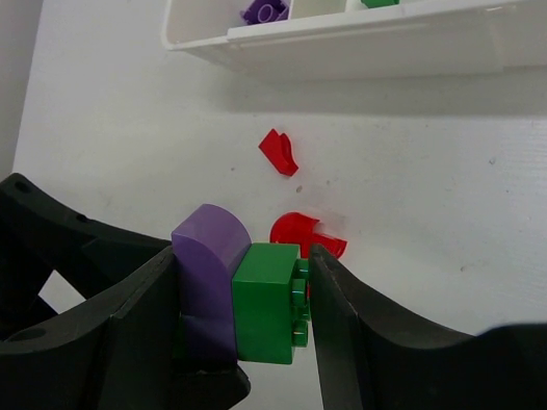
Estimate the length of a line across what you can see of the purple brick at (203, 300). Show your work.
Physical size: about 5.4 cm
Edges: (197, 356), (215, 205)
Size in pixels = sqrt((215 - 197)^2 + (356 - 205)^2) = 152 px
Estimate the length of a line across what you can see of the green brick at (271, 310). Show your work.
Physical size: about 4.1 cm
Edges: (271, 244), (271, 362)
Size in pixels = 362 - 244 = 118 px
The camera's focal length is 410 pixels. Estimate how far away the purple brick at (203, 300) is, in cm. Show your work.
Depth = focal length * physical size / size in pixels = 410 * 5.4 / 152 = 14.6 cm
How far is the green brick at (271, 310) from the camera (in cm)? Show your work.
Depth = focal length * physical size / size in pixels = 410 * 4.1 / 118 = 14.2 cm
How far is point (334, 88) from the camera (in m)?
0.300
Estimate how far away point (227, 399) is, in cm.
13.9
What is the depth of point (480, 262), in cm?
23.0
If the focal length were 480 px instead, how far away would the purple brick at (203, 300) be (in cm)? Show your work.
Depth = focal length * physical size / size in pixels = 480 * 5.4 / 152 = 17.1 cm
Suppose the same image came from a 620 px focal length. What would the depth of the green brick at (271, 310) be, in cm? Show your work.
Depth = focal length * physical size / size in pixels = 620 * 4.1 / 118 = 21.5 cm
